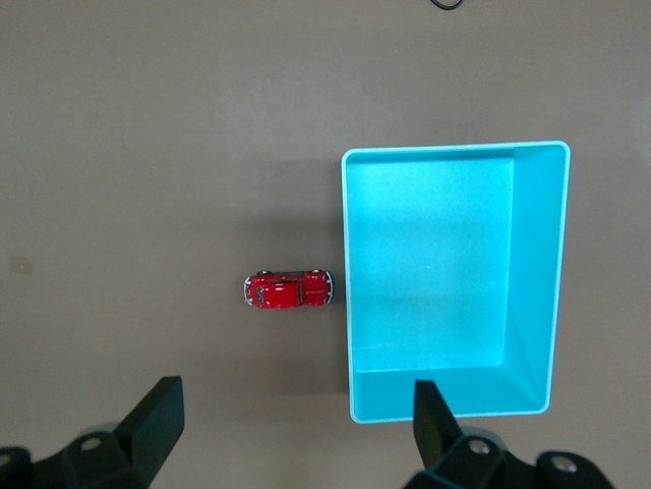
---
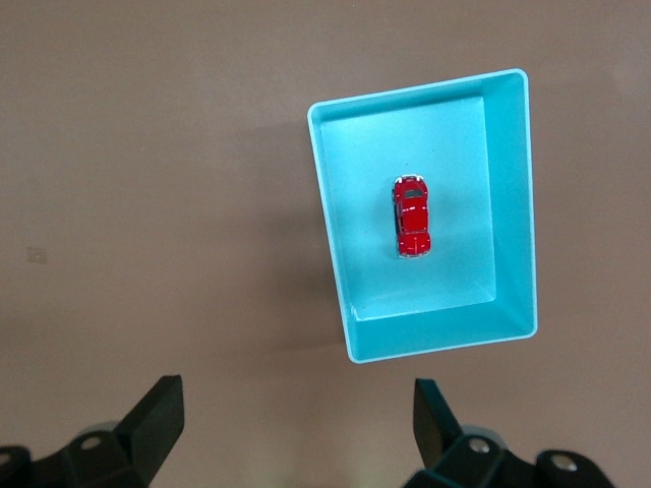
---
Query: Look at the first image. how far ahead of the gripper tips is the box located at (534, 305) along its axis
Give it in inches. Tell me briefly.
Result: 12.2 inches from the fingertips.
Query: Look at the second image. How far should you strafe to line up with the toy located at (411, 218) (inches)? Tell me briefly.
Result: 4.9 inches to the right, roughly.
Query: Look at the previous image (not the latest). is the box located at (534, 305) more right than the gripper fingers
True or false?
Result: true
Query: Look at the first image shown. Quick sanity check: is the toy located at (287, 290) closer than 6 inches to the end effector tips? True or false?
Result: false
